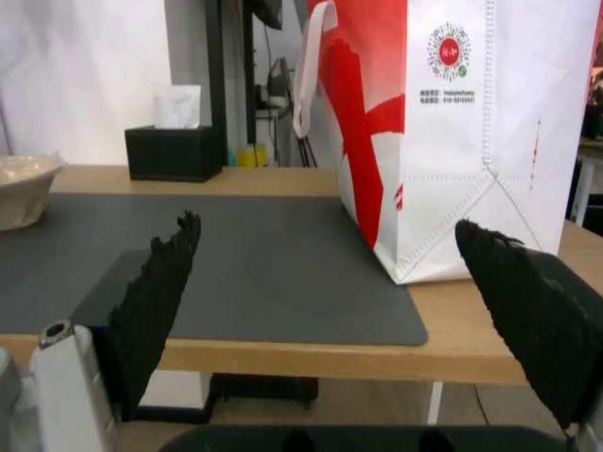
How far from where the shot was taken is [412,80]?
1.034 ft

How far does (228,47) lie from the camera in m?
1.155

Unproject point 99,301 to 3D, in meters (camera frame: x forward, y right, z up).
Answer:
(0.076, -0.051, -0.014)

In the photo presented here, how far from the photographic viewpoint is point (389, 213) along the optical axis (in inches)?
13.52

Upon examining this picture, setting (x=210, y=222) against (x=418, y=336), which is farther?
(x=210, y=222)

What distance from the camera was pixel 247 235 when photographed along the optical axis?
0.472 meters

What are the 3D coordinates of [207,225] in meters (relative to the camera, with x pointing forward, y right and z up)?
(0.506, -0.156, 0.005)

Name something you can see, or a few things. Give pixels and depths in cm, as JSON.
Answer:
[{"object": "beige pulp bowl", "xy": [21, 189], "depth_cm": 44.5}, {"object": "takeout bag", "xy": [478, 125], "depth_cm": 32.0}]

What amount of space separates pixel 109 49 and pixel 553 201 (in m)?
1.028

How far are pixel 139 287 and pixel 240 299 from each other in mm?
257

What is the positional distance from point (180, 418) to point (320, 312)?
3.804 ft

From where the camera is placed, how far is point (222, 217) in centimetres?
53.9

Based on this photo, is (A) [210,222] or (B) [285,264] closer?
(B) [285,264]

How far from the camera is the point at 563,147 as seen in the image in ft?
1.079

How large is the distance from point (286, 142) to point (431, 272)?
228.7 cm

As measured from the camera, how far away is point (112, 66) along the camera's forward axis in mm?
856

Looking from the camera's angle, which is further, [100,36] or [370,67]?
[100,36]

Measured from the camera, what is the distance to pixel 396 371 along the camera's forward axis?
276 millimetres
